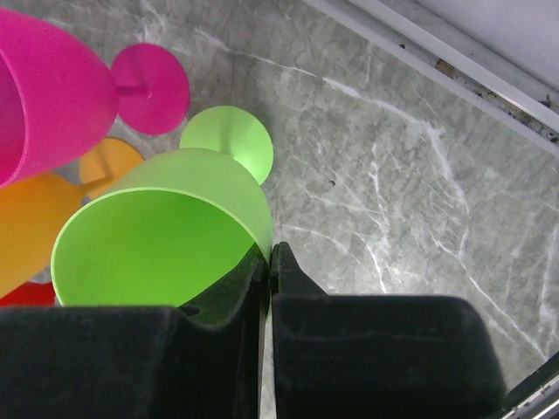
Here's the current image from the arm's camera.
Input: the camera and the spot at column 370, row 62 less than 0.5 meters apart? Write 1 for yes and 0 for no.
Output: 1
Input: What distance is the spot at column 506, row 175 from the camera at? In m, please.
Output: 0.271 meters
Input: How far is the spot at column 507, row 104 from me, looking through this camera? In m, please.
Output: 0.258 meters
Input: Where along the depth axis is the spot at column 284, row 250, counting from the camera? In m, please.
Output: 0.133 meters
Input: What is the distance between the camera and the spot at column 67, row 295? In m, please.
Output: 0.129 meters
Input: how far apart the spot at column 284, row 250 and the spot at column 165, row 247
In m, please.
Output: 0.078 meters
